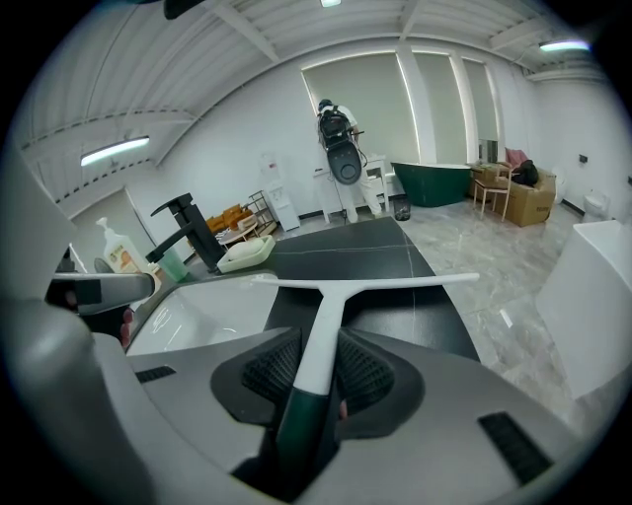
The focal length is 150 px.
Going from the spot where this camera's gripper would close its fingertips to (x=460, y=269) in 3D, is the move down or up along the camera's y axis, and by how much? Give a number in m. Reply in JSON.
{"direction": "down", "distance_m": 0.076}

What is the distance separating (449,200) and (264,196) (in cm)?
338.5

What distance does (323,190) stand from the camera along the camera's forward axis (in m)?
2.197

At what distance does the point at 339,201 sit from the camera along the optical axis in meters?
2.271

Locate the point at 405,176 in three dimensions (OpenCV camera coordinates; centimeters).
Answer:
(126.3, -118.5, 192.9)

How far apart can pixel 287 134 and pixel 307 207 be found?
4.666ft

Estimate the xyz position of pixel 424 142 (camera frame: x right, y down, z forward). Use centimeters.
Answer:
(178.6, -195.6, 193.0)

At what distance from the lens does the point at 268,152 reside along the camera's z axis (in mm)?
2138

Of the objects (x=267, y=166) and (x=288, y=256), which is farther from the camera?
(x=267, y=166)

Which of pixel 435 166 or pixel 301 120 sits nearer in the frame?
pixel 435 166

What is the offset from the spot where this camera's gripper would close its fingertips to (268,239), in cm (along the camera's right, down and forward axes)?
(-11.5, -8.8, 22.3)

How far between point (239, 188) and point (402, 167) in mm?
3100

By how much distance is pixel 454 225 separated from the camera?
1.468 meters

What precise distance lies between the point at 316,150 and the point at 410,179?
1.625 metres

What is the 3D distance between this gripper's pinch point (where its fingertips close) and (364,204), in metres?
2.372

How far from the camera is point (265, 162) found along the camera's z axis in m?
2.177

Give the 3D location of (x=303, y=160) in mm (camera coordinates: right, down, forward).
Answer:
(-321, -1705, 2426)

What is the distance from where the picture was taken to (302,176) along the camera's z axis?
2594 mm

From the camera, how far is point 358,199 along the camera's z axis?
2185 millimetres

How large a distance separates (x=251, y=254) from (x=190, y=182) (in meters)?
4.315

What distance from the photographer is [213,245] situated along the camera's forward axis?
330 millimetres

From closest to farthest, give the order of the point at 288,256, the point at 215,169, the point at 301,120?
the point at 288,256 → the point at 301,120 → the point at 215,169

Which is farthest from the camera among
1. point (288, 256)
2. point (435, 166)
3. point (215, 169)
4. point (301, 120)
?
point (215, 169)

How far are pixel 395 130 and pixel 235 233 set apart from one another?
3133 millimetres

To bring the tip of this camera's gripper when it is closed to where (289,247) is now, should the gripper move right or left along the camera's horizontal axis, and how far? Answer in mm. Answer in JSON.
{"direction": "left", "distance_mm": 59}

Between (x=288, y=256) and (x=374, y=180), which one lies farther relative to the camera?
(x=374, y=180)

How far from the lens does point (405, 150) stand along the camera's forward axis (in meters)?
2.150
